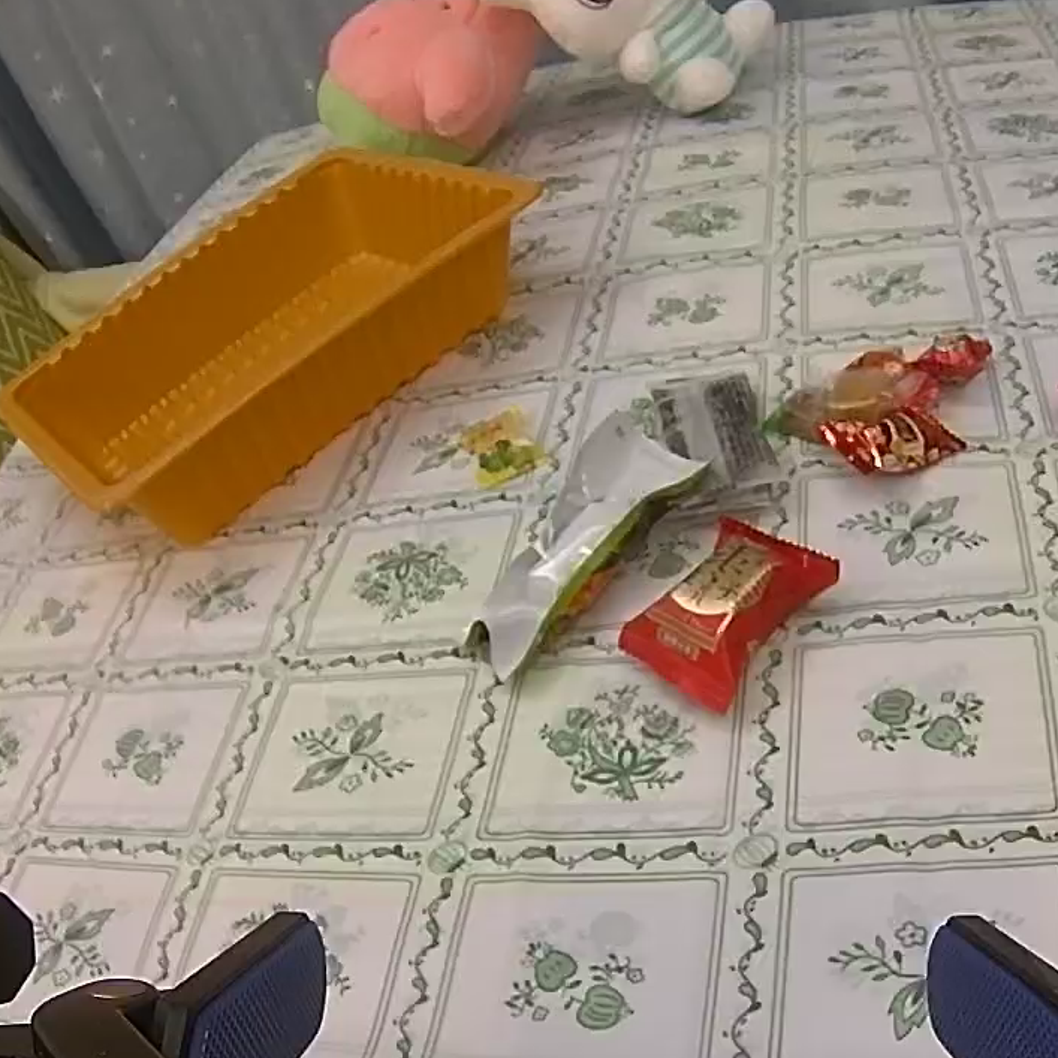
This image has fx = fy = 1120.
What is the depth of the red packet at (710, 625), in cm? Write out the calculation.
Physical size: about 6.1 cm
Edges: (666, 680), (782, 539)
Apparent size = sqrt((782 - 666)^2 + (680 - 539)^2) = 183 px
Depth = focal length * physical size / apparent size = 1120 * 6.1 / 183 = 37.3 cm
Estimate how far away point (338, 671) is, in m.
0.432
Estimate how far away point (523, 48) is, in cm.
69.4
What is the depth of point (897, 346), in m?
0.479
